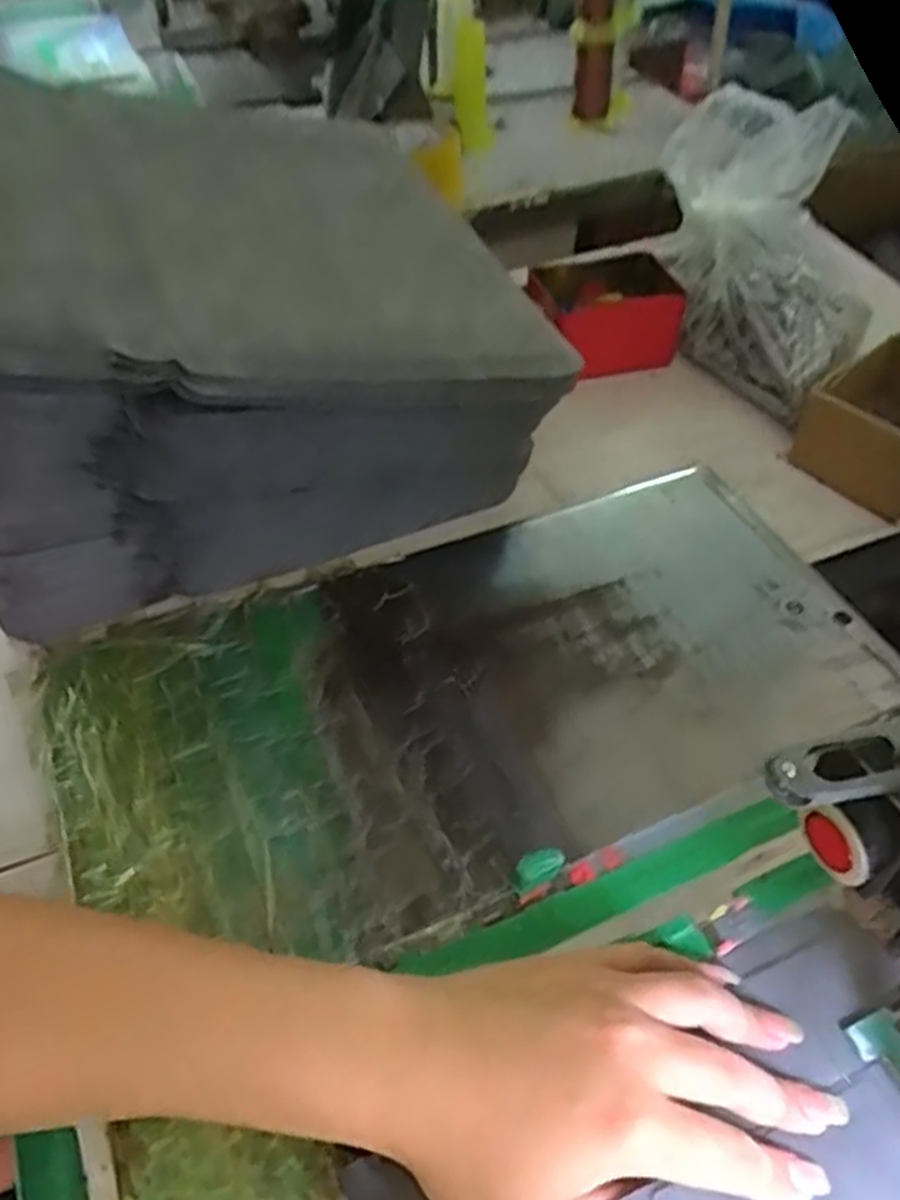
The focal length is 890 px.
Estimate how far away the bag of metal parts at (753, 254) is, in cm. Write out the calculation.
Edges: (749, 89), (781, 422)
Actual span ~ 26.4 cm
Span in the image = sqrt((781 - 749)**2 + (422 - 89)**2) = 335 px
Distance from the camera = focal length * actual span / span in the image = 890 * 26.4 / 335 = 70.1 cm
